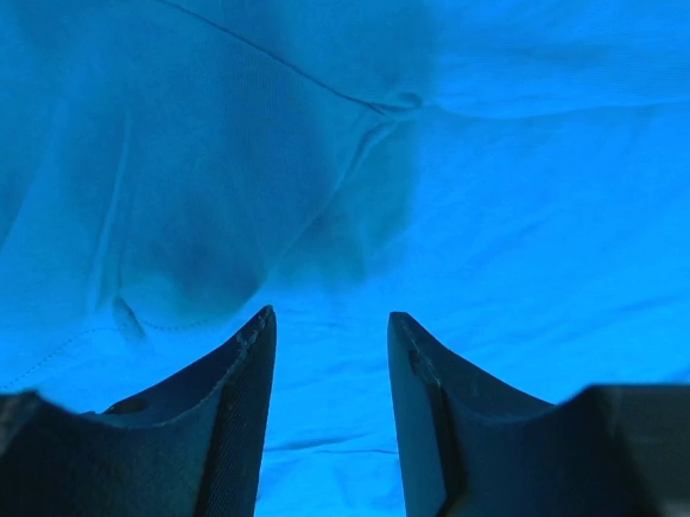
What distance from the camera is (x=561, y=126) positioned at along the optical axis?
0.445ft

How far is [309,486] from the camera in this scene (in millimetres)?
261

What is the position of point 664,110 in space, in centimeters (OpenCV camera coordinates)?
(9.4, -4.4, 13.6)

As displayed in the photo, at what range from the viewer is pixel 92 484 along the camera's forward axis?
42mm

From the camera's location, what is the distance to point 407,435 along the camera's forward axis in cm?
10.5

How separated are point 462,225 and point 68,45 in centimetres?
12.0

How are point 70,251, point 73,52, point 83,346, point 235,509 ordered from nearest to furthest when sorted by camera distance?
point 235,509 < point 73,52 < point 70,251 < point 83,346

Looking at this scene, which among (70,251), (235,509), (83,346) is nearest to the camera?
(235,509)

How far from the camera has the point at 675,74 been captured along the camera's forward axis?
129mm

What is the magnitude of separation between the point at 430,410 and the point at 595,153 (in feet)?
0.351

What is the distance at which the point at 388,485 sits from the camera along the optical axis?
0.259 metres

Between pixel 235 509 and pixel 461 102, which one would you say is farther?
pixel 461 102

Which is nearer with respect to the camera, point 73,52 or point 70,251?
point 73,52

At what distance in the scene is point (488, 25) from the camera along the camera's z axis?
115 millimetres

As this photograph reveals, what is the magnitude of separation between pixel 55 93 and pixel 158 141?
0.083 feet

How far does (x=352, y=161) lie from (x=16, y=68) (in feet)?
0.276

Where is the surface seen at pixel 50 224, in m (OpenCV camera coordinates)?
(-0.083, -0.009, 0.130)

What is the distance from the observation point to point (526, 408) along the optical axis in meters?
0.073

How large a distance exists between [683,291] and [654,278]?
0.020 meters

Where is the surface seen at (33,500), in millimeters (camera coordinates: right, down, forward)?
(-23, 18, 35)

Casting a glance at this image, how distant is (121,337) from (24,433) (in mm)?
140

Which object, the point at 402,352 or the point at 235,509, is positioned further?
the point at 402,352

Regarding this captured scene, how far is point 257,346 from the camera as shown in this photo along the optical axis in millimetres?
112
